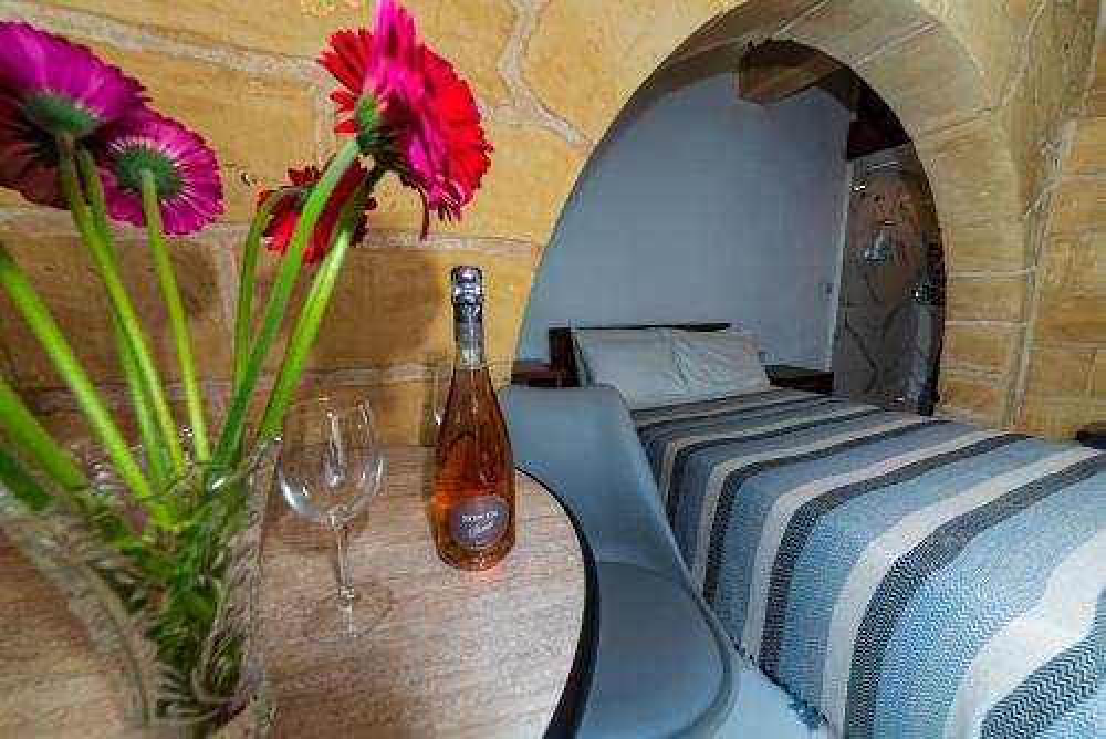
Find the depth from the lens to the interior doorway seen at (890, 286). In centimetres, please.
324.2 centimetres
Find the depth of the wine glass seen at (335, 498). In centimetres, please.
49.4 centimetres
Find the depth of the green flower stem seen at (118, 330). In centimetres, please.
33.6 centimetres
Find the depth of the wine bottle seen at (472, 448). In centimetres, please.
60.9 centimetres
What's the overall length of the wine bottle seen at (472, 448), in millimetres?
336 millimetres
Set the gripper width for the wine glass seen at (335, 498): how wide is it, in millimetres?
87 millimetres
